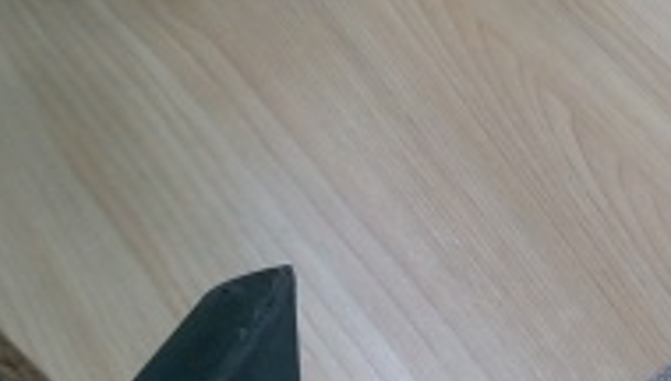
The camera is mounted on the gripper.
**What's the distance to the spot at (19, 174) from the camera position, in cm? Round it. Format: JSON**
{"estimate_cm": 31}

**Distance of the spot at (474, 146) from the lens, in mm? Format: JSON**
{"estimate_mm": 308}

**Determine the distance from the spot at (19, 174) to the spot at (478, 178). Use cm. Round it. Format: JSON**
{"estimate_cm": 17}

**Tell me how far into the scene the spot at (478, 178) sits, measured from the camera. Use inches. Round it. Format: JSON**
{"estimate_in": 12}

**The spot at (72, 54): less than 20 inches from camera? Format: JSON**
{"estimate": true}

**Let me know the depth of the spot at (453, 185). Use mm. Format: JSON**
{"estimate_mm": 298}

